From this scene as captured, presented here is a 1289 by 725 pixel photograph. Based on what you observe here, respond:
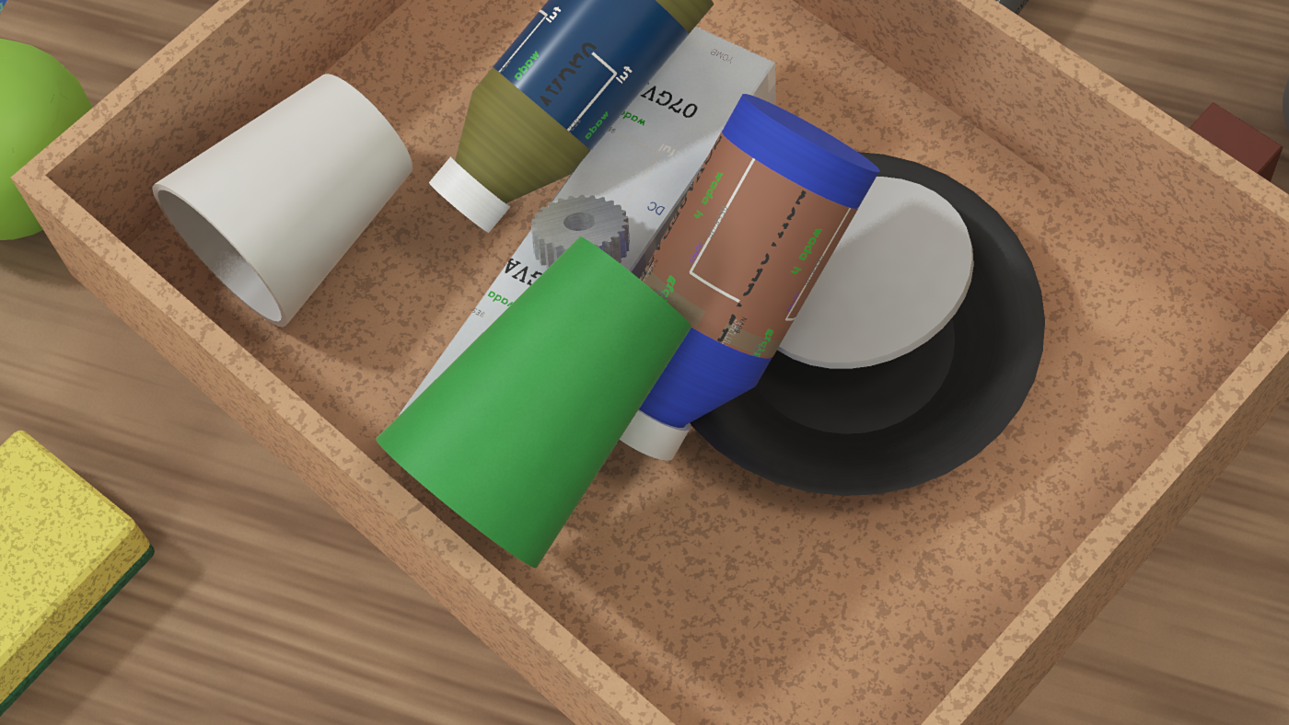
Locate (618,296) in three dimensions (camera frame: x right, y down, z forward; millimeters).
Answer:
(-9, -22, 709)

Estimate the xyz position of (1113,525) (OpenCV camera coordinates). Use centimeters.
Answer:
(15.6, 5.4, 71.1)

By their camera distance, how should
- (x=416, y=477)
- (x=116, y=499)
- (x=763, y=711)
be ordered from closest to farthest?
(x=416, y=477) → (x=763, y=711) → (x=116, y=499)

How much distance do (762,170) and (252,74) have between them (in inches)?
9.53

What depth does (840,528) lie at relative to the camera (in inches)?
31.28

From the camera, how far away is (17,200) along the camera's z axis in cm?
83.3

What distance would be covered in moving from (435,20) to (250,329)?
0.162 metres

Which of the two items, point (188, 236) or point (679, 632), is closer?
point (679, 632)

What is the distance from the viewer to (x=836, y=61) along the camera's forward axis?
0.889 meters

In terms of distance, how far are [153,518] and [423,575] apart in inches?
4.64

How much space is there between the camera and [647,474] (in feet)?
2.657

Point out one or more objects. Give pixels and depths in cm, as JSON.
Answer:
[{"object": "gear", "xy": [580, 222], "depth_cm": 80.1}, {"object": "bottle", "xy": [558, 97], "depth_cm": 79.7}]

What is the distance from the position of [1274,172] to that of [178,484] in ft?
1.479

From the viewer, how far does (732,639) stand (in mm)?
778

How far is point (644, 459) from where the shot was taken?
0.813m

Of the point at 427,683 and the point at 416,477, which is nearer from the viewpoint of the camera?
the point at 416,477

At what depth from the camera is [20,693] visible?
788mm

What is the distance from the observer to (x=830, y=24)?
89.6 cm
